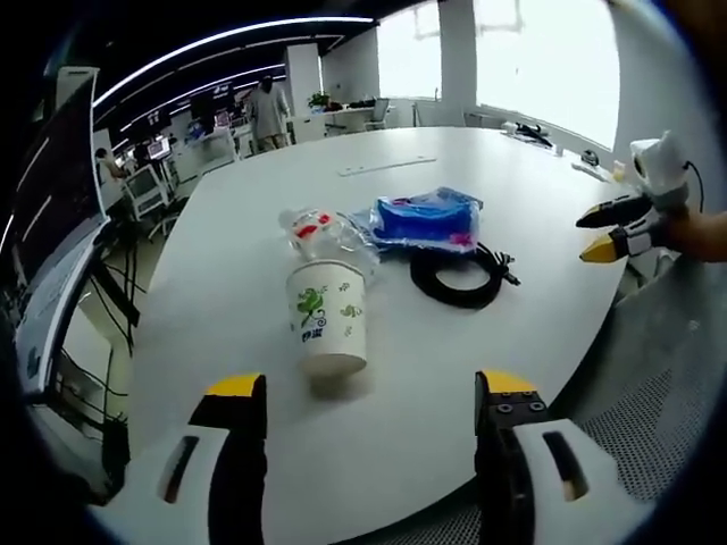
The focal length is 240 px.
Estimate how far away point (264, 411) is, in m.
0.085
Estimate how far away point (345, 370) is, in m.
0.173
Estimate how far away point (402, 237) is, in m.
0.295
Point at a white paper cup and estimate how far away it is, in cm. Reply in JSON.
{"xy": [324, 288], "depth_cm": 18.2}
